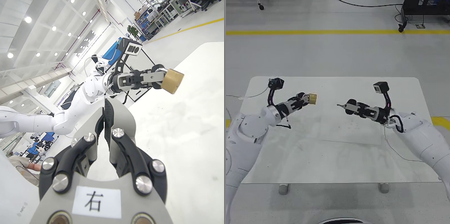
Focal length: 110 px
### Guess how far the padlock at x=172, y=81 is from the lens. (in centimetres)
From the look of it, the padlock at x=172, y=81 is 24 cm from the camera.

### Is pixel x=23, y=73 nearer the camera than pixel x=191, y=135, or is it the reverse?
Of pixel x=23, y=73 and pixel x=191, y=135, nearest the camera position is pixel x=191, y=135.

### How far is pixel x=168, y=16 from where the picture was taken, in centimetres?
In this image, the depth of pixel x=168, y=16 is roughly 500 cm.

### Depth to pixel x=140, y=159, please. (in centimetres)
From the lens, pixel x=140, y=159 is about 7 cm away.

### Need the camera-distance difference: pixel x=7, y=28 minus pixel x=117, y=122. (in centimetres)
Along the optical axis, pixel x=7, y=28 lies beyond pixel x=117, y=122 by 238 cm.

